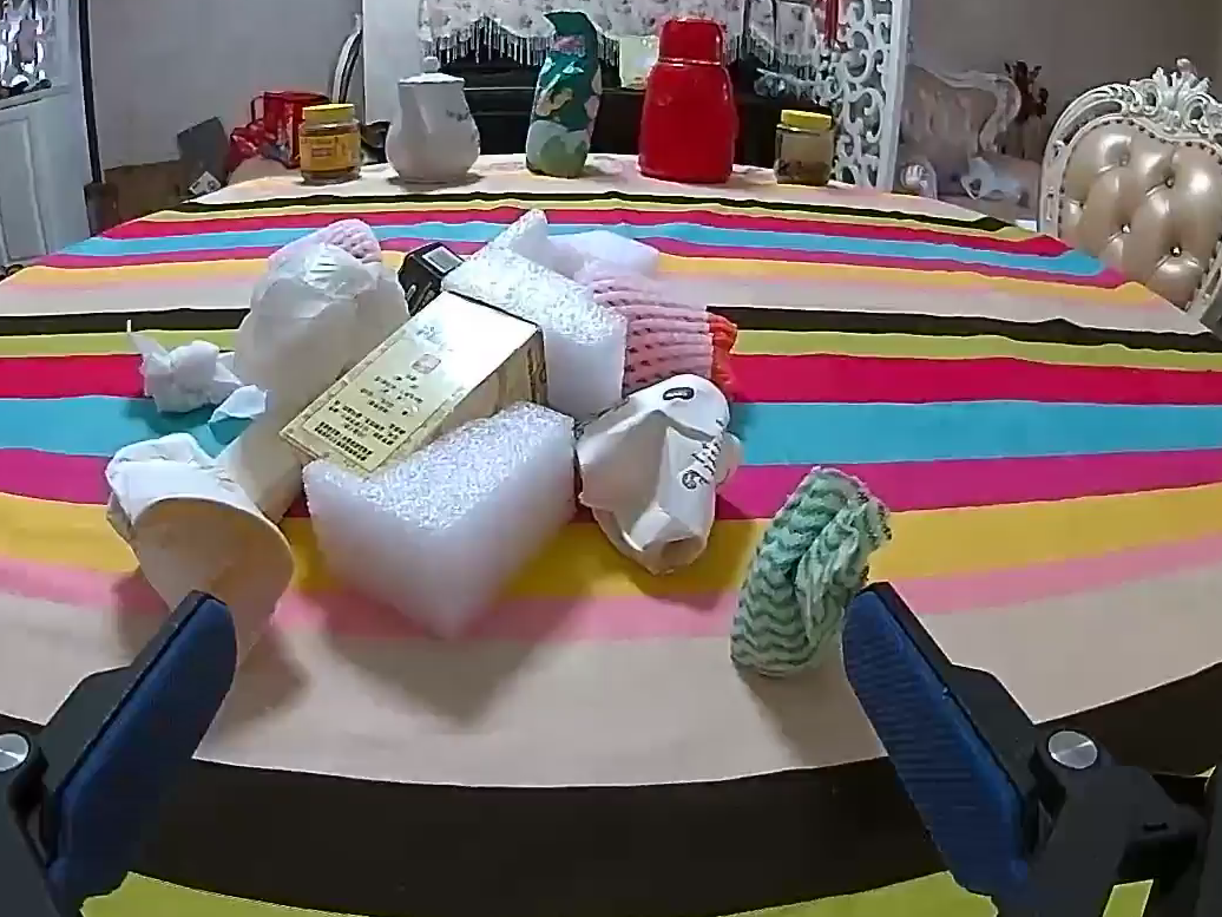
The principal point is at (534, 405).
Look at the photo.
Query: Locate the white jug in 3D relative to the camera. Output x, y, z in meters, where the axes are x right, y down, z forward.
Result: -0.140, -0.332, 0.889
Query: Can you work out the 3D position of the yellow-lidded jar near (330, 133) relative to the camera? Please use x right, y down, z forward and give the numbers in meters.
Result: -0.294, -0.357, 0.933
